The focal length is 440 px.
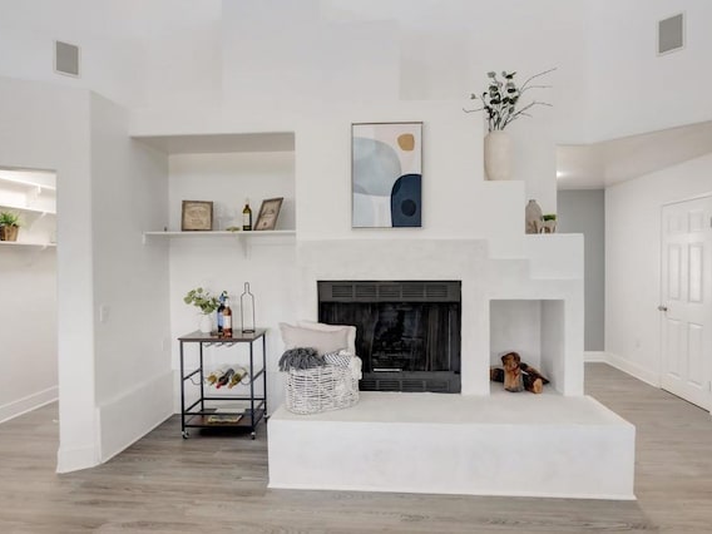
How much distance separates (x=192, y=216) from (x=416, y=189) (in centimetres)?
192

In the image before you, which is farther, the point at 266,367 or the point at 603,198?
the point at 603,198

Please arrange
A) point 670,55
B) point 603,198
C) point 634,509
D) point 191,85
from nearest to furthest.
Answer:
point 634,509 → point 670,55 → point 191,85 → point 603,198

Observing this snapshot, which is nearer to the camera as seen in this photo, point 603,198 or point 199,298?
point 199,298

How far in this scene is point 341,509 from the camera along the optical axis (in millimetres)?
2430

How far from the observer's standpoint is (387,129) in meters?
3.14

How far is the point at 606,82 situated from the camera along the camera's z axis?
11.2ft

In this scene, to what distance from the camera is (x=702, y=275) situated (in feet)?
12.9

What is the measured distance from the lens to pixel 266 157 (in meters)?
3.83

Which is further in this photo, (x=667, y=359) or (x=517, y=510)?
(x=667, y=359)

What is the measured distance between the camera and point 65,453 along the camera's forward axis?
2962mm

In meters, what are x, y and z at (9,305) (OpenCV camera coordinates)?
(-3.06, 0.34, 4.00)

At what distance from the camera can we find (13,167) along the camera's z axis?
295cm

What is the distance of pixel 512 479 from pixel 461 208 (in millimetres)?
1774

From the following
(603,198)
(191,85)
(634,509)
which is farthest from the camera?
(603,198)

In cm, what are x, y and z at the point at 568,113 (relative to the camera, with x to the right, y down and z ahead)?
(172, -124, 348)

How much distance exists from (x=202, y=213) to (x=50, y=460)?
207 cm

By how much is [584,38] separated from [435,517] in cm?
371

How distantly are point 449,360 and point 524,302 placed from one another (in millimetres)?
821

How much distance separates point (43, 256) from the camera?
4.36 metres

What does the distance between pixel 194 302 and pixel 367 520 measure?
7.24 ft

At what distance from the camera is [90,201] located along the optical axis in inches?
119

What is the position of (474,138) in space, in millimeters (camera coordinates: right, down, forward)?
(850, -919, 3103)
